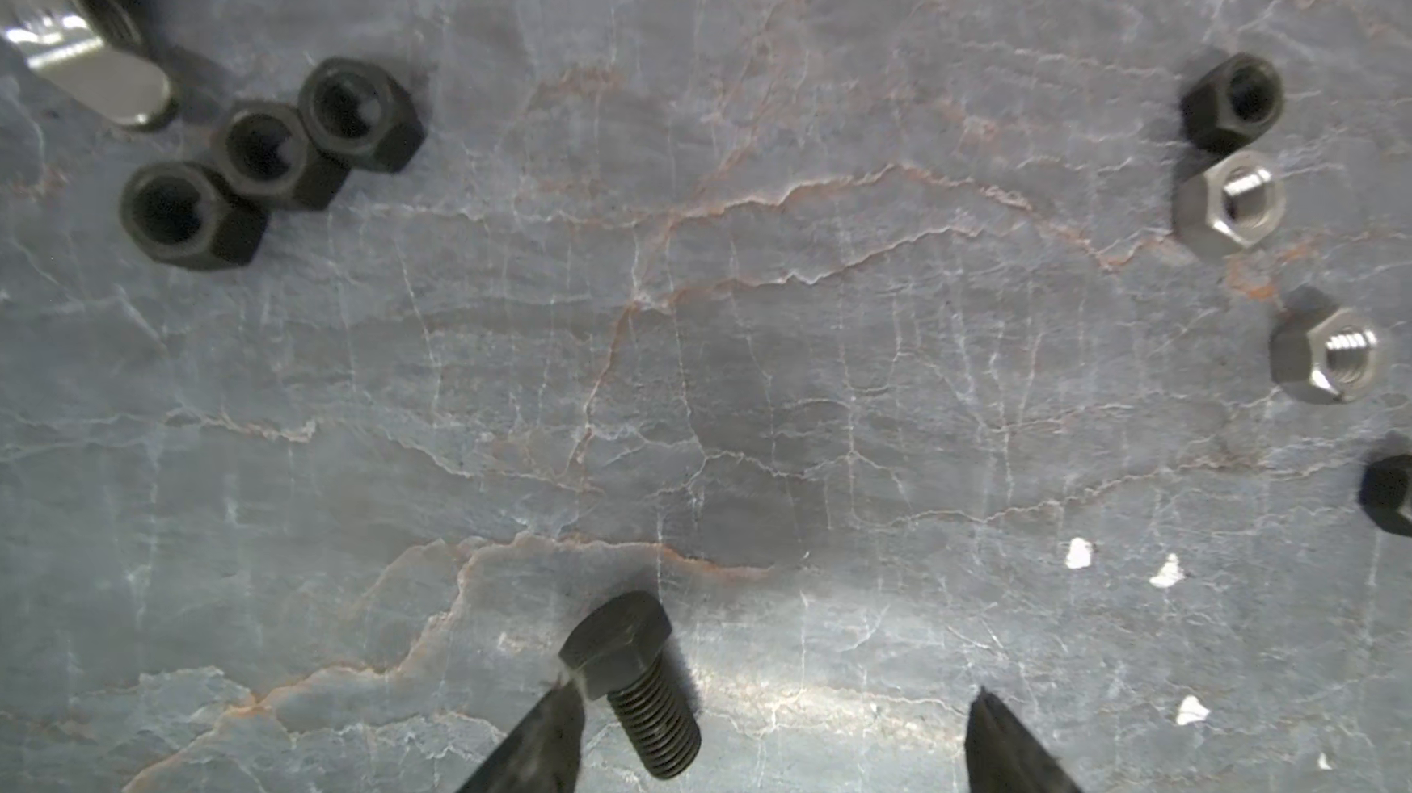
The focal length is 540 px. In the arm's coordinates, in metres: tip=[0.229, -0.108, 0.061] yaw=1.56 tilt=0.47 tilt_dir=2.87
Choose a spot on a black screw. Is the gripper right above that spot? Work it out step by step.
Black screw: at (630, 681)
Where the gripper would land: (741, 601)
Error right in the image ≈ -0.028 m
Error up in the image ≈ -0.009 m
Image right, in the arm's axes = (cos(yaw), sin(yaw)) = (cos(1.56), sin(1.56)) = (0.011, 1.000)
Image up, in the arm's axes = (-sin(yaw), cos(yaw)) = (-1.000, 0.011)
Move = error right × image right + error up × image up = -0.028 × (0.011, 1.000) + (-0.009) × (-1.000, 0.011) = (0.009, -0.028) m
New position = tip + move = (0.229, -0.108) + (0.009, -0.028) = (0.238, -0.136) m
Length of the move = √(0.009² + (-0.028)²) = 0.029 m
Lined up (within 0.02 m)? 0.029 ≥ 0.02, so no
